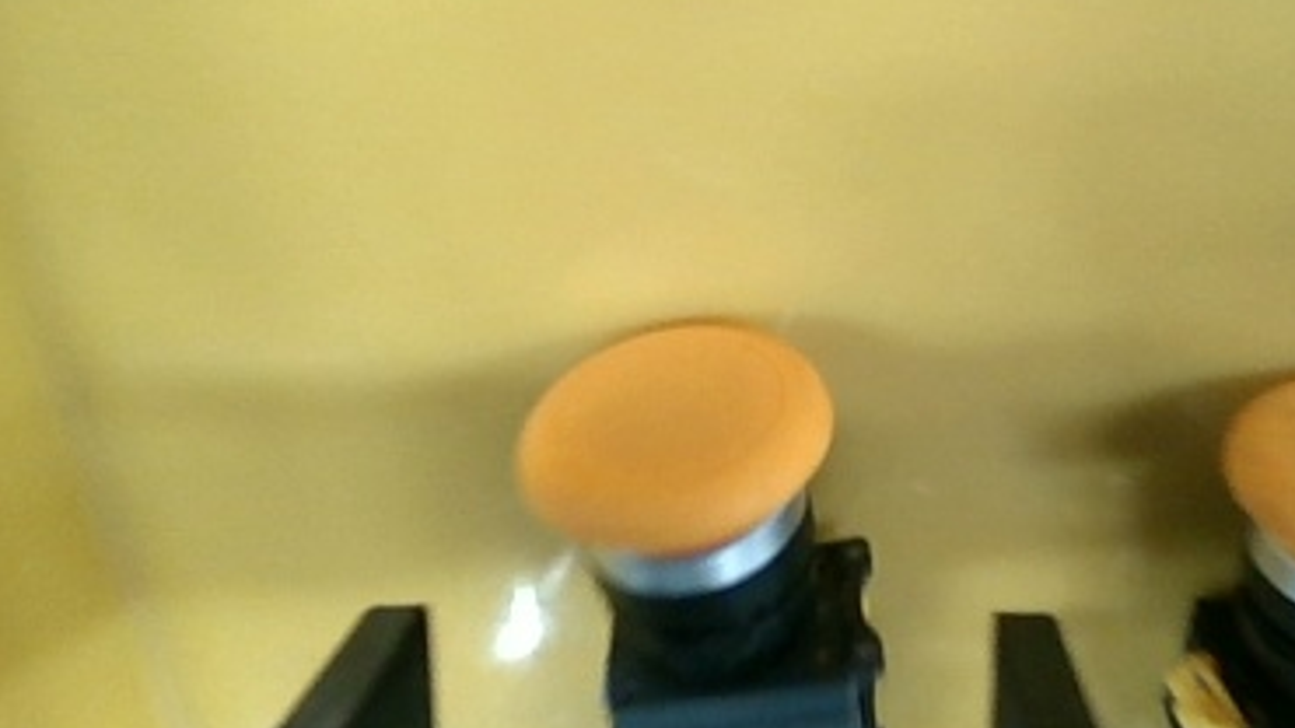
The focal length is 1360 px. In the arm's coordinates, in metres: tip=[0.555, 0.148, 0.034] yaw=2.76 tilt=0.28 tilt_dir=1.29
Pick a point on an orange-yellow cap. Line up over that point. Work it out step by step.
Orange-yellow cap: pixel (684, 432)
Where the gripper would land: (725, 638)
Error right in the picture ≈ -0.005 m
Error up in the picture ≈ 0.025 m
Picture right, in the arm's axes = (cos(yaw), sin(yaw)) = (cos(2.76), sin(2.76)) = (-0.928, 0.372)
Picture up, in the arm's axes = (-sin(yaw), cos(yaw)) = (-0.372, -0.928)
Move = error right × picture right + error up × picture up = -0.005 × (-0.928, 0.372) + 0.025 × (-0.372, -0.928) = (-0.005, -0.025) m
Goal = tip + move = (0.555, 0.148) + (-0.005, -0.025) = (0.550, 0.123) m
Length of the move = √((-0.005)² + (-0.025)²) = 0.025 m
Lined up before the move (within 0.02 m)? 0.025 ≥ 0.02, so no
